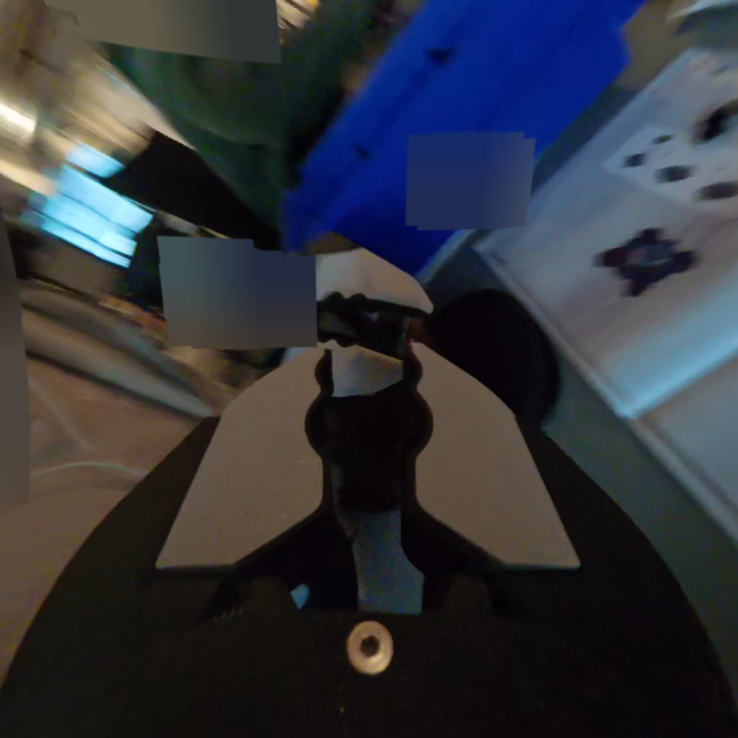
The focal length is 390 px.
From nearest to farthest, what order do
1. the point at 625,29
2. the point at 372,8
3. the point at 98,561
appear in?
the point at 98,561
the point at 625,29
the point at 372,8

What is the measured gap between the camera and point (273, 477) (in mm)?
77

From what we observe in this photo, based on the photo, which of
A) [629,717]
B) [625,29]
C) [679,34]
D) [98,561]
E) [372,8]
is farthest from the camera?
[372,8]

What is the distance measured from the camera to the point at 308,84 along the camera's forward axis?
713 millimetres

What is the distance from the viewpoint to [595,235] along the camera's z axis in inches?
9.77

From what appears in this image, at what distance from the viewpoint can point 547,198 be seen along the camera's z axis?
0.964 ft

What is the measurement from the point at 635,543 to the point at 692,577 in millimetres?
124

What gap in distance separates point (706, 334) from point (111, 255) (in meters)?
4.671

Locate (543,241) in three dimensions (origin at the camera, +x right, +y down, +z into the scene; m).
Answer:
(0.124, -0.090, 0.278)

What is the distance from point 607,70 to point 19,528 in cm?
43.8

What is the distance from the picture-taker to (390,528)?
26.1 cm

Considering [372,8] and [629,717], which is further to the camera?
[372,8]

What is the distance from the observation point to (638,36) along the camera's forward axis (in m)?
0.299

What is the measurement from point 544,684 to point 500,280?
0.278m

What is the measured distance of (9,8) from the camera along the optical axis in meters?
3.354

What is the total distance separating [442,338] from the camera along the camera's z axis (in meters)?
0.286

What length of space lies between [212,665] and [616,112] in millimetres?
377

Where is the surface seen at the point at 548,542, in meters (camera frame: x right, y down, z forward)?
(0.030, 0.030, 0.065)

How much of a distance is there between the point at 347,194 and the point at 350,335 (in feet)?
0.443

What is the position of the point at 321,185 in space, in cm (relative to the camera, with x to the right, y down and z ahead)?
(-5.7, -21.9, 47.4)

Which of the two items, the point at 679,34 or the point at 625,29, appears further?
the point at 625,29

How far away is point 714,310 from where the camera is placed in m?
0.177

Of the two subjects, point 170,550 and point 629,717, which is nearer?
point 629,717
